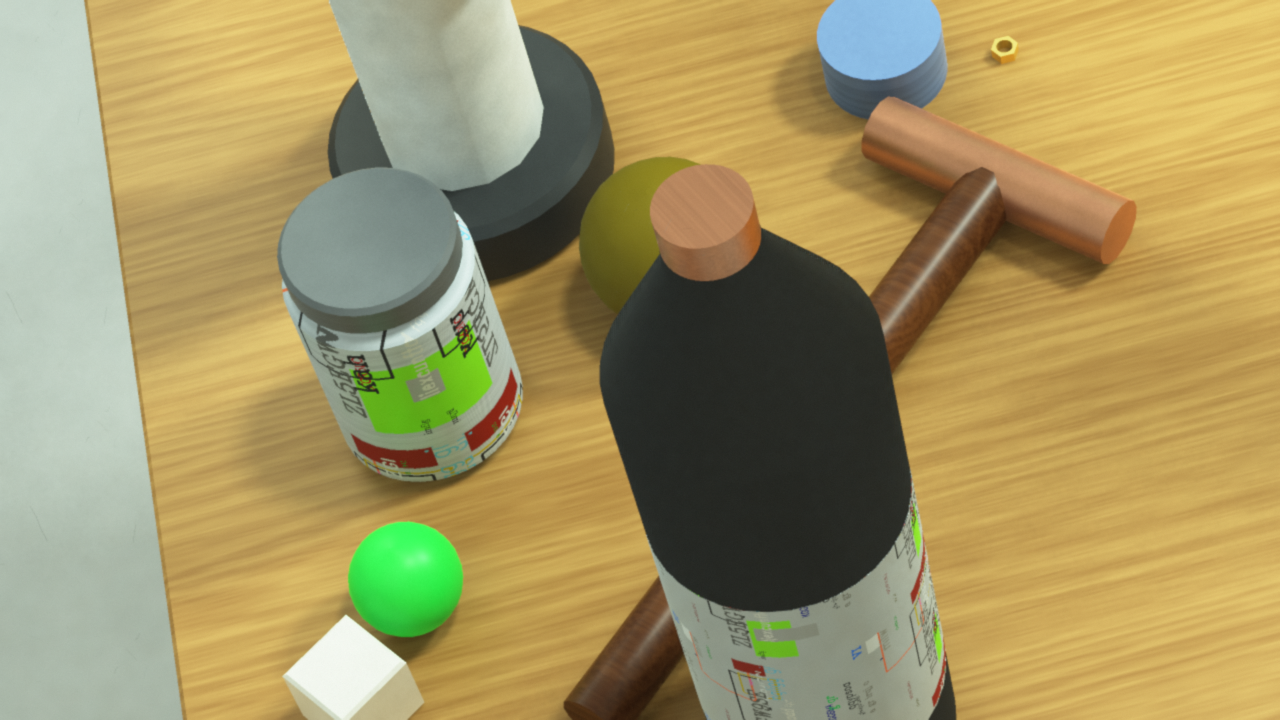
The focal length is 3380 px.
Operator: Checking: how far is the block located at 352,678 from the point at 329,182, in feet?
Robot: 0.6 ft
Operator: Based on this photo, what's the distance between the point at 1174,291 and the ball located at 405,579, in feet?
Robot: 1.0 ft
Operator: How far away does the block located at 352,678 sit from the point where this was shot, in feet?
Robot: 4.0 ft
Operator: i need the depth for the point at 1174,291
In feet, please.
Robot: 4.3 ft
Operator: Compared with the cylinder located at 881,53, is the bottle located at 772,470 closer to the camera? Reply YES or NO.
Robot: YES
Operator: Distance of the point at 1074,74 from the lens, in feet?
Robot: 4.5 ft
